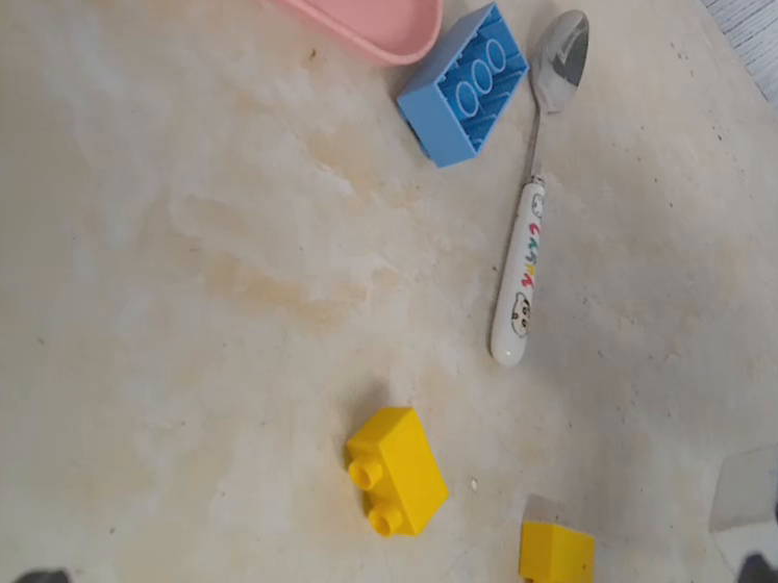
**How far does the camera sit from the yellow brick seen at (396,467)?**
About 22 centimetres.

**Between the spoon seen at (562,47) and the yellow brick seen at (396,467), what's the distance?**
About 22 centimetres, straight-line.

